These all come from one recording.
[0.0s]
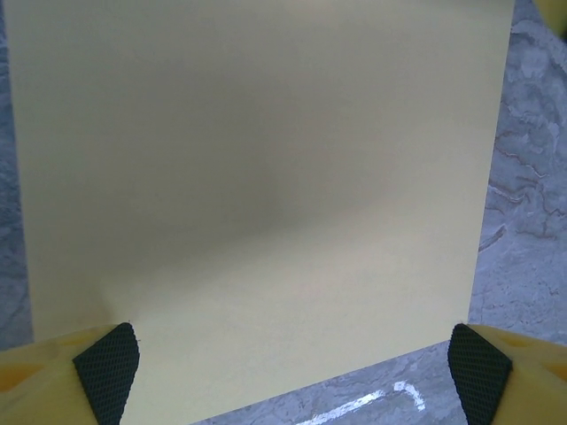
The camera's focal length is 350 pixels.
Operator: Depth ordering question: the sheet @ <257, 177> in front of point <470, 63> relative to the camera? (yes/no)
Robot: Yes
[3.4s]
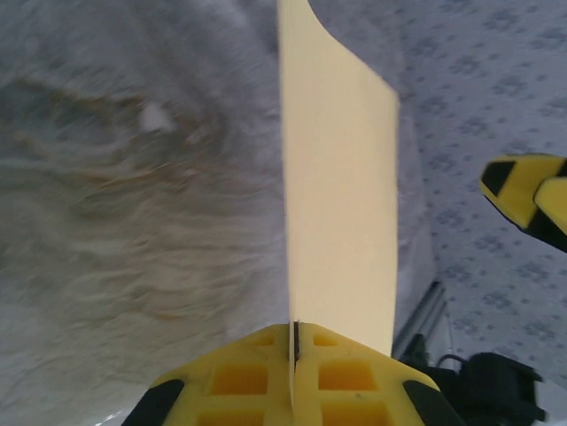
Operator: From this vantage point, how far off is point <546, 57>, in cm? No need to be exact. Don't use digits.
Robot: Fifty-eight centimetres
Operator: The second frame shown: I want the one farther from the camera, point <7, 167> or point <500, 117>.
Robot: Point <500, 117>
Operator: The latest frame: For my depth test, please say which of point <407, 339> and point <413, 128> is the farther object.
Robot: Point <413, 128>
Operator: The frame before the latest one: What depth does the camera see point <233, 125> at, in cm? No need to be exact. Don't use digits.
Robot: Eleven centimetres
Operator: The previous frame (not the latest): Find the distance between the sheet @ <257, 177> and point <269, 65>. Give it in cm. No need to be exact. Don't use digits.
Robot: Four centimetres
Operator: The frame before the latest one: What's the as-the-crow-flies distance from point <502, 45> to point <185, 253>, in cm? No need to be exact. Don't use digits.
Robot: Seventeen centimetres
